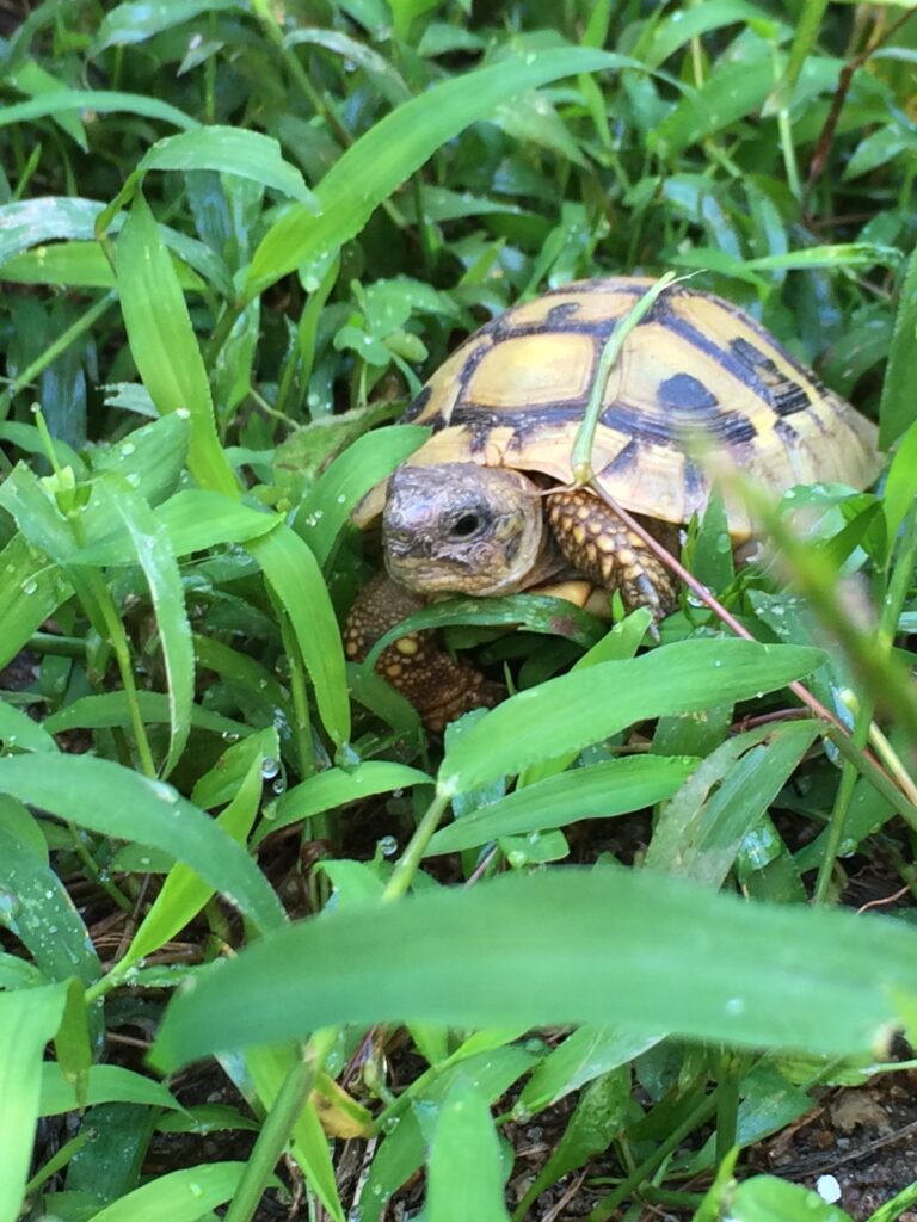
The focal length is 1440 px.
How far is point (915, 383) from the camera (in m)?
0.37
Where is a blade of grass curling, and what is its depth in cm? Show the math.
Pixel: (404, 153)
Endpoints: (246, 285), (579, 47)
Size in the image = √((579 - 246)² + (285 - 47)²) = 409 px
Physical size ≈ 10.2 cm
Distance = focal length × physical size / size in the image = 1440 × 10.2 / 409 = 35.9 cm
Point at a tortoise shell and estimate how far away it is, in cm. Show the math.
Pixel: (645, 401)
Endpoints: (428, 383), (875, 430)
Size in the image = √((875 - 428)² + (430 - 383)²) = 449 px
Physical size ≈ 13.6 cm
Distance = focal length × physical size / size in the image = 1440 × 13.6 / 449 = 43.6 cm
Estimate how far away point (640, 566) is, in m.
0.40
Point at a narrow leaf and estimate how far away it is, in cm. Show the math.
Pixel: (619, 701)
Endpoints: (443, 763), (820, 653)
Size in the image = √((820 - 443)² + (763 - 653)²) = 393 px
Physical size ≈ 7.9 cm
Distance = focal length × physical size / size in the image = 1440 × 7.9 / 393 = 28.9 cm
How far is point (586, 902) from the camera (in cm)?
21.4
